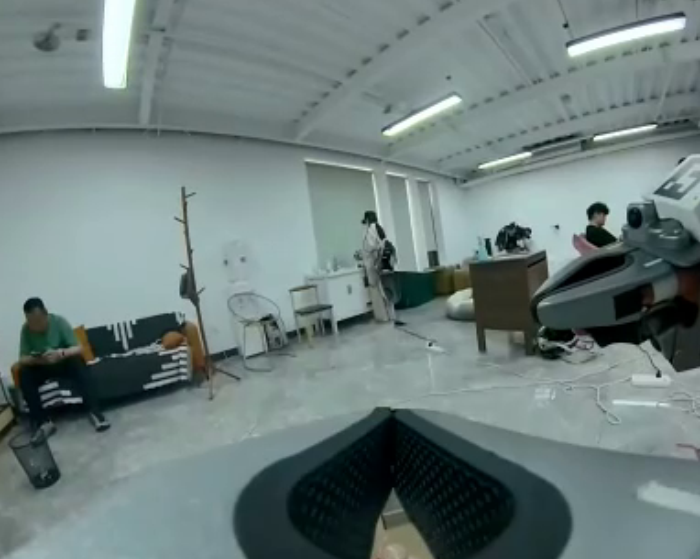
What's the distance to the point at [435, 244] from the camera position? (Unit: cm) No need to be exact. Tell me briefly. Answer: The camera sees the point at [435, 244] at a depth of 557cm.
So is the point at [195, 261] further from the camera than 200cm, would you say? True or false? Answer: true
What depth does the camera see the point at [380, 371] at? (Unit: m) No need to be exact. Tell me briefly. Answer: Measured from the camera, the point at [380, 371] is 2.24m away.
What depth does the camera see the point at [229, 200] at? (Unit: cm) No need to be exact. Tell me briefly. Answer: The point at [229, 200] lies at roughly 328cm from the camera.
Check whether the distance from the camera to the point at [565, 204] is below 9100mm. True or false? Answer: true
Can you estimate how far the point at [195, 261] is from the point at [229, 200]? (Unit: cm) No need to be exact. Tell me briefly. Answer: Taking depth into account, the point at [229, 200] and the point at [195, 261] are 86cm apart.
